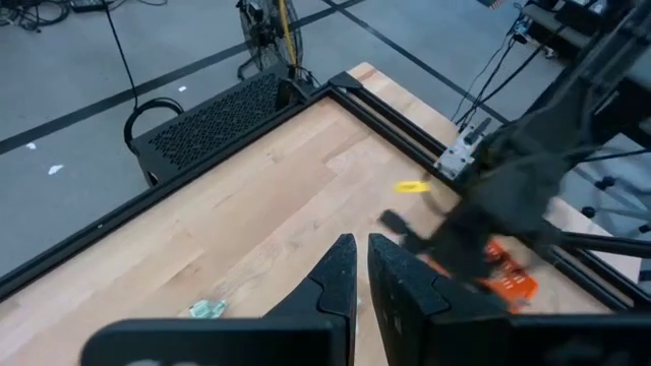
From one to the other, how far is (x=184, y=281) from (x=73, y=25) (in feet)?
7.456

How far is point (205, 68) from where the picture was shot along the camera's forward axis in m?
1.978

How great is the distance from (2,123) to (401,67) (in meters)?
2.330

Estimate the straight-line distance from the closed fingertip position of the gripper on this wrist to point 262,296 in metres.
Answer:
0.408

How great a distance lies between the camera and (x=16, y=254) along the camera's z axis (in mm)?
1201

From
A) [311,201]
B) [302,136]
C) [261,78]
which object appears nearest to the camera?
[311,201]

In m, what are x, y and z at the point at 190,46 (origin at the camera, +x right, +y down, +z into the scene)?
(-0.867, -0.885, 2.061)

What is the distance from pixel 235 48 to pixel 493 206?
218.1 centimetres

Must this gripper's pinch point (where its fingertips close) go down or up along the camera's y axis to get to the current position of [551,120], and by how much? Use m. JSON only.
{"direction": "up", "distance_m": 0.095}

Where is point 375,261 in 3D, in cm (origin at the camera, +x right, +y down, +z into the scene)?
(1.3, 2.1, 9.1)

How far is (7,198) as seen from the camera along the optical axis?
4.292 feet

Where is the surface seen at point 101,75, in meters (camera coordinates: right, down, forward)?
(-1.237, -0.604, 1.774)

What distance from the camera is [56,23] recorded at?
193.1cm

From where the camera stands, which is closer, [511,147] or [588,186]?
[511,147]

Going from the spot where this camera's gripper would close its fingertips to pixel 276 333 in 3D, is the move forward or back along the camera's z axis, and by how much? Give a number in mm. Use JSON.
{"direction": "back", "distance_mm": 75}

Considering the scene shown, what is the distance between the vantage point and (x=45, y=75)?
1.699 meters

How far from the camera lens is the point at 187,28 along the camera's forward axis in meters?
2.153

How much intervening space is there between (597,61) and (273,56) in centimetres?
165.4

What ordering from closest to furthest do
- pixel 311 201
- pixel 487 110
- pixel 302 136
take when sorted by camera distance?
pixel 311 201 → pixel 302 136 → pixel 487 110

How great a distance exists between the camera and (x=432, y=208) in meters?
0.639

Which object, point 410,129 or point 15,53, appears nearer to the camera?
point 410,129

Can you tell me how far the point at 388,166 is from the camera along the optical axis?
677mm

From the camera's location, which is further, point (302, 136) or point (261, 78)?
point (261, 78)

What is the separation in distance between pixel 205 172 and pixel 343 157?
26.1cm

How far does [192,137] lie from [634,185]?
2809 millimetres

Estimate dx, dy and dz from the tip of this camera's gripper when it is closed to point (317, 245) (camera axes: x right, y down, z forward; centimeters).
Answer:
(-2.7, 7.8, 43.3)

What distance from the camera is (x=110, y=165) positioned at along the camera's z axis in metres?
1.482
